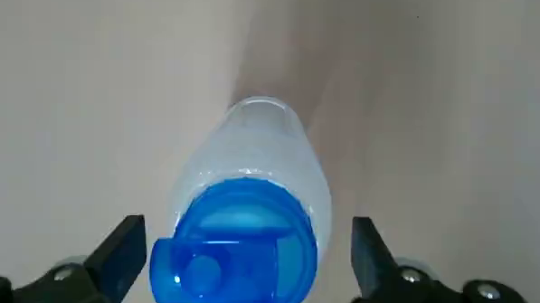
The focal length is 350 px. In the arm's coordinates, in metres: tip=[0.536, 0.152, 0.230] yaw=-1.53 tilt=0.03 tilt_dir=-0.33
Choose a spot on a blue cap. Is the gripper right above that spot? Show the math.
Blue cap: pixel (236, 260)
Going straight down, the gripper lands at: (250, 221)
Error right in the picture ≈ -0.005 m
Error up in the picture ≈ -0.010 m
Picture right, in the arm's axes = (cos(yaw), sin(yaw)) = (cos(-1.53), sin(-1.53)) = (0.041, -0.999)
Picture up, in the arm's axes = (-sin(yaw), cos(yaw)) = (0.999, 0.041)
Move = error right × picture right + error up × picture up = -0.005 × (0.041, -0.999) + (-0.010) × (0.999, 0.041) = (-0.010, 0.005) m
Goal = tip + move = (0.536, 0.152) + (-0.010, 0.005) = (0.526, 0.157) m
Distance to move = √((-0.010)² + 0.005²) = 0.011 m
Lined up (within 0.02 m)? 0.011 < 0.02, so yes
